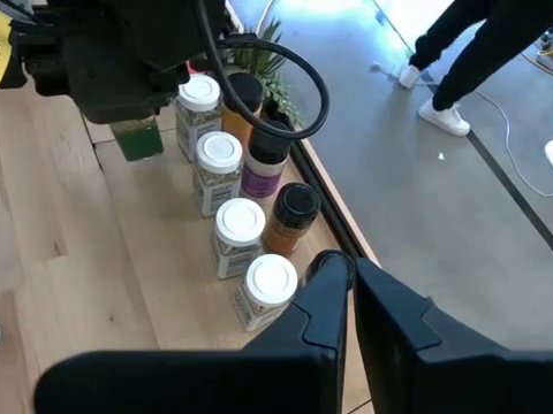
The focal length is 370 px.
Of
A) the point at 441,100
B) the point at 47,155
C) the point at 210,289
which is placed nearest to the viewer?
the point at 210,289

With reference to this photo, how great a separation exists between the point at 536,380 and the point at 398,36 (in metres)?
2.53

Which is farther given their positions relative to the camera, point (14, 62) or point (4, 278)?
point (4, 278)

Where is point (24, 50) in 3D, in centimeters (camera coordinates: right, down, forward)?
(-18.3, -11.5, 29.2)

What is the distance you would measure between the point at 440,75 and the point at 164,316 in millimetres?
2205

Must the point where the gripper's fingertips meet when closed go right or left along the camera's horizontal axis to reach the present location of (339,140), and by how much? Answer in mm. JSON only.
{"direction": "right", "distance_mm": 269}

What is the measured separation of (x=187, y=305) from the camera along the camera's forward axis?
40.3 centimetres

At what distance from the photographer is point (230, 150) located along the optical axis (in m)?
0.38

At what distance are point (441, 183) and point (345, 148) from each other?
0.48 m

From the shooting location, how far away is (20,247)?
44.7 centimetres

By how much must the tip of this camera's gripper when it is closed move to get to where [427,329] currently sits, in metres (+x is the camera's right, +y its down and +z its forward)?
(0.004, 0.002, -0.046)

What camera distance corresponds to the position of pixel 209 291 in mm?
414

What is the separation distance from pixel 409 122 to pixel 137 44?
72.13 inches

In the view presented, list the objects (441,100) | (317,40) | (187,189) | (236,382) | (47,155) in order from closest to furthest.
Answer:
(236,382) < (187,189) < (47,155) < (441,100) < (317,40)

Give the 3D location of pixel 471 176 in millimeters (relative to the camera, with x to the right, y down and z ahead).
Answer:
(955, -149, 1732)

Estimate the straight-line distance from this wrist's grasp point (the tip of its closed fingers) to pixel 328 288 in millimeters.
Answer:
28

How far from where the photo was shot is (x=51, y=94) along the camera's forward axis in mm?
310

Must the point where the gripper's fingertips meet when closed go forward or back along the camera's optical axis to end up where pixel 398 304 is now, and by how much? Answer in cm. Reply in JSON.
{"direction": "back", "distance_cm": 3.5}

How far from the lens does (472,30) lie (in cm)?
234.8

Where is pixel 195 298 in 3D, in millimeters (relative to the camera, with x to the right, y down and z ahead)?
(-85, 98, 408)

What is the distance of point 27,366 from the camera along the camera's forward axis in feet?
1.29

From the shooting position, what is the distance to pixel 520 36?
1312 millimetres

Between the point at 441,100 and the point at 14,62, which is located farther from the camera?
the point at 441,100

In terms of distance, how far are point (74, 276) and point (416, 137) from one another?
1.70m

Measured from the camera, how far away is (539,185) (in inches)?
70.44

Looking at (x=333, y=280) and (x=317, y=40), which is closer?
(x=333, y=280)

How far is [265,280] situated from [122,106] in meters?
0.17
